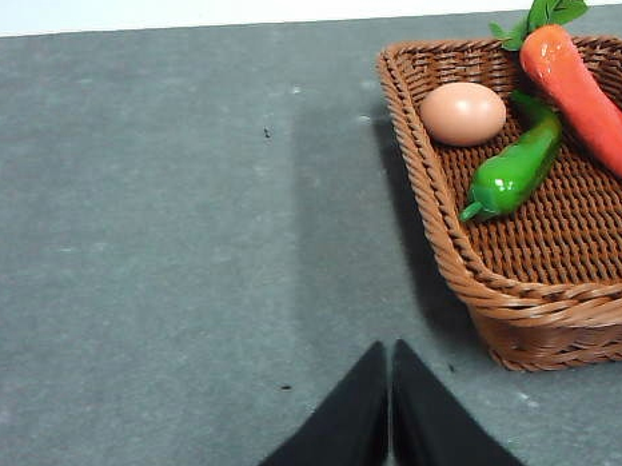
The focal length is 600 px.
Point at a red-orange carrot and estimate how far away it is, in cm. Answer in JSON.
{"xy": [550, 58], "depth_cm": 42.0}
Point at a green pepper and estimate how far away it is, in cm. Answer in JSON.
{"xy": [515, 171], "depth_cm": 34.3}
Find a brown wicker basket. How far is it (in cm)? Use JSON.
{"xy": [603, 270], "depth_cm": 31.8}
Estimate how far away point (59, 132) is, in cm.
47.1
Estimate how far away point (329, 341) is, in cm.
29.1
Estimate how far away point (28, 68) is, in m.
0.58
